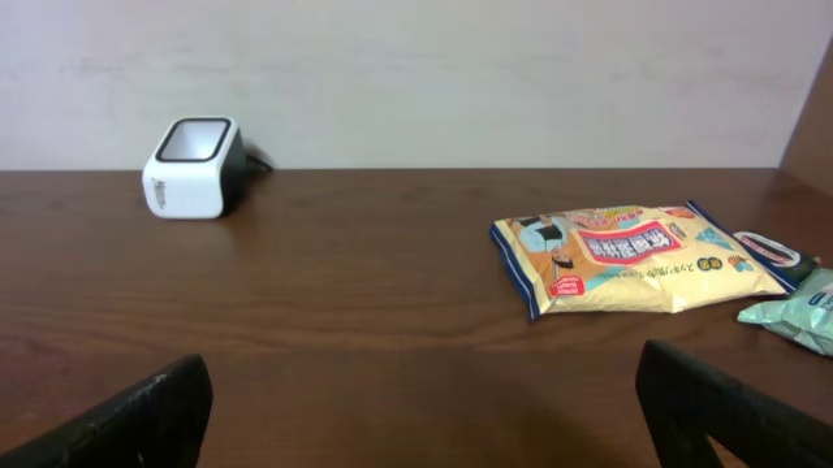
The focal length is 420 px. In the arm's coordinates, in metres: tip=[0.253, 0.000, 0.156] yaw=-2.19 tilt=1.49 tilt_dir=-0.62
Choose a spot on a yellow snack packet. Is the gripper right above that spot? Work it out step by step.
Yellow snack packet: at (643, 259)
Where the gripper would land: below the picture
Error right in the picture ≈ 0.197 m
Error up in the picture ≈ 0.242 m
Picture right, in the arm's axes = (cos(yaw), sin(yaw)) = (cos(-2.19), sin(-2.19)) = (-0.580, -0.814)
Picture up, in the arm's axes = (-sin(yaw), cos(yaw)) = (0.814, -0.580)
Move = error right · picture right + error up · picture up = 0.197 · (-0.580, -0.814) + 0.242 · (0.814, -0.580) = (0.083, -0.301) m
Goal = tip + move = (0.253, 0.000) + (0.083, -0.301) = (0.336, -0.301) m
Length of the move = √(0.083² + (-0.301)²) = 0.312 m
Lined up (within 0.02 m)? 0.312 ≥ 0.02, so no
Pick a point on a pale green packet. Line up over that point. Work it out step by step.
Pale green packet: at (794, 317)
Where the gripper would land: below the picture
Error right in the picture ≈ 0.289 m
Error up in the picture ≈ 0.184 m
Picture right, in the arm's axes = (cos(yaw), sin(yaw)) = (cos(-2.19), sin(-2.19)) = (-0.580, -0.814)
Picture up, in the arm's axes = (-sin(yaw), cos(yaw)) = (0.814, -0.580)
Move = error right · picture right + error up · picture up = 0.289 · (-0.580, -0.814) + 0.184 · (0.814, -0.580) = (-0.018, -0.342) m
Goal = tip + move = (0.253, 0.000) + (-0.018, -0.342) = (0.235, -0.342) m
Length of the move = √((-0.018)² + (-0.342)²) = 0.342 m
Lined up to begin with (within 0.02 m)? 0.342 ≥ 0.02, so no
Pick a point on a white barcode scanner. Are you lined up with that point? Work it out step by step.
White barcode scanner: at (195, 168)
Where the gripper would land: below the picture
Error right in the picture ≈ -0.239 m
Error up in the picture ≈ 0.365 m
Picture right, in the arm's axes = (cos(yaw), sin(yaw)) = (cos(-2.19), sin(-2.19)) = (-0.580, -0.814)
Picture up, in the arm's axes = (-sin(yaw), cos(yaw)) = (0.814, -0.580)
Move = error right · picture right + error up · picture up = -0.239 · (-0.580, -0.814) + 0.365 · (0.814, -0.580) = (0.436, -0.017) m
Goal = tip + move = (0.253, 0.000) + (0.436, -0.017) = (0.689, -0.017) m
Length of the move = √(0.436² + (-0.017)²) = 0.436 m
Lined up (within 0.02 m)? 0.436 ≥ 0.02, so no
